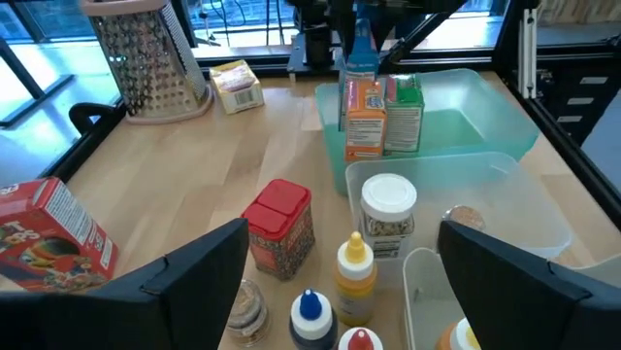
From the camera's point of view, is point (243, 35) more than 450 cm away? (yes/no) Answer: No.
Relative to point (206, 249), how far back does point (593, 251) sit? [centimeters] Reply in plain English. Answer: Point (593, 251) is more remote from the camera than point (206, 249) by 25.5 cm.
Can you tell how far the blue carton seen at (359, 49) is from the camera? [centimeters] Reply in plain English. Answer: The estimated depth of the blue carton seen at (359, 49) from the camera is 36.9 cm.
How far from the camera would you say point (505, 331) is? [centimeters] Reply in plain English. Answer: Looking through the camera, point (505, 331) is about 7.5 cm away.
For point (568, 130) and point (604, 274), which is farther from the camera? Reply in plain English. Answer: Comparing point (568, 130) with point (604, 274), the object at greater depth is point (568, 130).
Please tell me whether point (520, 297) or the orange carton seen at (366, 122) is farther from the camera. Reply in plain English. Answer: Between point (520, 297) and the orange carton seen at (366, 122), the one lying at greater depth is the orange carton seen at (366, 122).
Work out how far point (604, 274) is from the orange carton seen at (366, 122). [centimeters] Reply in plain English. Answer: Straight-line distance, point (604, 274) to the orange carton seen at (366, 122): 24.0 cm.
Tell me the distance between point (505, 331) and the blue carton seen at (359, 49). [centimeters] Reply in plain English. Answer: The distance of point (505, 331) from the blue carton seen at (359, 49) is about 34.9 cm.
